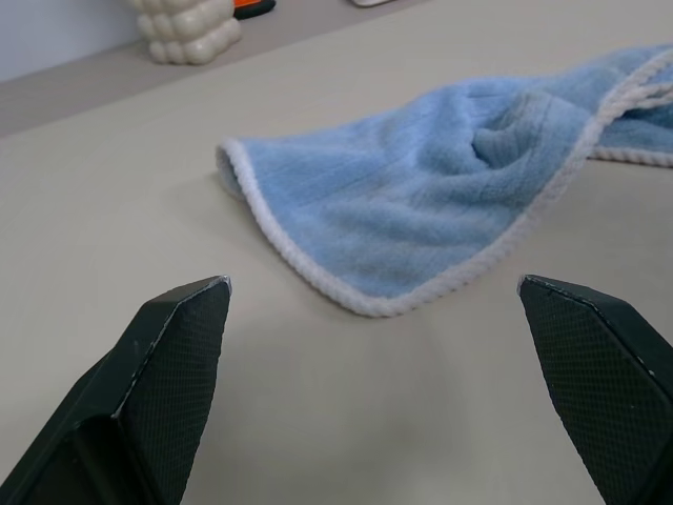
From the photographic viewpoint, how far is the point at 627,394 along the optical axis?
2.52 inches

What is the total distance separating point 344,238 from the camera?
0.215m

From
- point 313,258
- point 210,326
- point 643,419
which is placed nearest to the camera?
point 643,419

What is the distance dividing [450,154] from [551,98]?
5.8 centimetres

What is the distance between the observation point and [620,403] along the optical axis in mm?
66

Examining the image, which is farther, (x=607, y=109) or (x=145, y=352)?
(x=607, y=109)

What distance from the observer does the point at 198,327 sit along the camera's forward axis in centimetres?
8.2

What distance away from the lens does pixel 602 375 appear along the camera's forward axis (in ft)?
0.231

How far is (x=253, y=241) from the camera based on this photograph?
23.2cm

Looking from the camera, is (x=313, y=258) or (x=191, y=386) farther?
(x=313, y=258)

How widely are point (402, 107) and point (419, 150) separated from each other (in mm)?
49

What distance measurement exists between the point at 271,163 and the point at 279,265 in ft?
0.216

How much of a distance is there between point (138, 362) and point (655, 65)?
29.4 cm

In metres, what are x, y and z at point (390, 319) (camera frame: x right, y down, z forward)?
(0.023, 0.028, 0.180)

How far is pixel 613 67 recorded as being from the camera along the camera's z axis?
23.0 centimetres

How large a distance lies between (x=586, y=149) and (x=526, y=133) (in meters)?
0.029

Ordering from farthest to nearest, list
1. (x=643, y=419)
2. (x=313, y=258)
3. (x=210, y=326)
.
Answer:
1. (x=313, y=258)
2. (x=210, y=326)
3. (x=643, y=419)

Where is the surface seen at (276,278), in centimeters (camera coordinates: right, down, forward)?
(-3.0, 1.2, 21.0)

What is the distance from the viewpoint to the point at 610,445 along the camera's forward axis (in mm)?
68

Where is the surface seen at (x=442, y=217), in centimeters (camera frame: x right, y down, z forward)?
(5.3, -1.9, 21.0)

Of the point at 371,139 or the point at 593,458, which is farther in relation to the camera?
the point at 371,139

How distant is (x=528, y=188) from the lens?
20.3 cm

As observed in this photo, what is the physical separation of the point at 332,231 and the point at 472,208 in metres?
0.072
